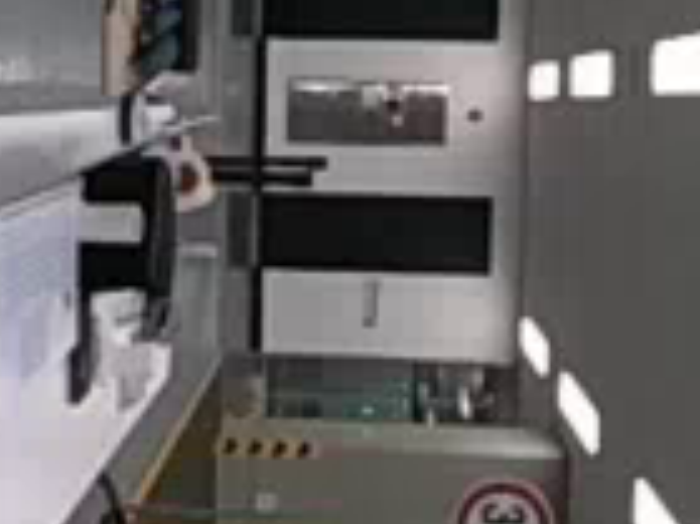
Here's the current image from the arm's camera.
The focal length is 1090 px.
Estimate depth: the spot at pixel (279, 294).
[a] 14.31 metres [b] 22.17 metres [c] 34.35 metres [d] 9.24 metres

[d] 9.24 metres

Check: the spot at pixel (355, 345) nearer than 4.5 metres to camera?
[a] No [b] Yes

[a] No

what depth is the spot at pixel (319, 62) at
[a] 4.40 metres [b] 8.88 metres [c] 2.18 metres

[b] 8.88 metres

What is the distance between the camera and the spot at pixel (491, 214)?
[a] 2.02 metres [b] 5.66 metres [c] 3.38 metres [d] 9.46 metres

[d] 9.46 metres

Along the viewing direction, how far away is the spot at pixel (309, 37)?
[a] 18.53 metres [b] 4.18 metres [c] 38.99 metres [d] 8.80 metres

[d] 8.80 metres

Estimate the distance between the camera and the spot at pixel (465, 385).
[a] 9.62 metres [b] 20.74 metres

[a] 9.62 metres

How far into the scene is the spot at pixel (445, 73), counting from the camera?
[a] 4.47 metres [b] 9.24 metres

[b] 9.24 metres

